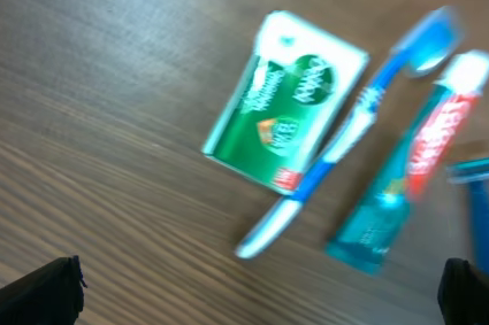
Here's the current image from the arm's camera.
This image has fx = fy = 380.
Operator: hmm, the blue toothbrush at (432, 39)... left of my hand or right?
Robot: right
Operator: hmm, the toothpaste tube at (360, 242)... left of my hand or right?
Robot: right
Operator: Find the gripper-frame vertical offset from the pointing axis to the blue toothbrush at (432, 39). A rough figure will do.
Robot: 32 millimetres up
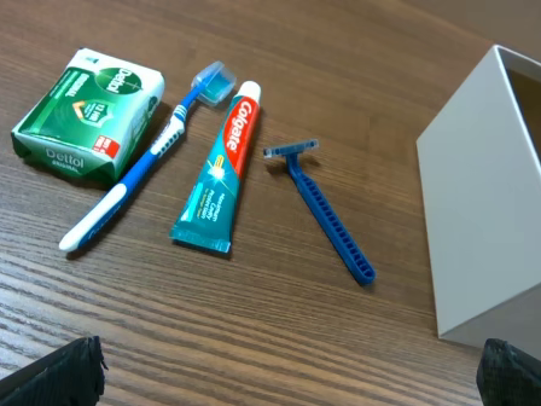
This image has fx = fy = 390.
Operator: hmm, the toothpaste tube at (202, 228)... left of my hand or right?
Robot: left
Operator: hmm, the blue toothbrush at (210, 88)... left of my hand or right?
Robot: left
Operator: Find the gripper-frame vertical offset from the pointing axis to the blue toothbrush at (210, 88). A rough figure will do.
Robot: 30 millimetres up
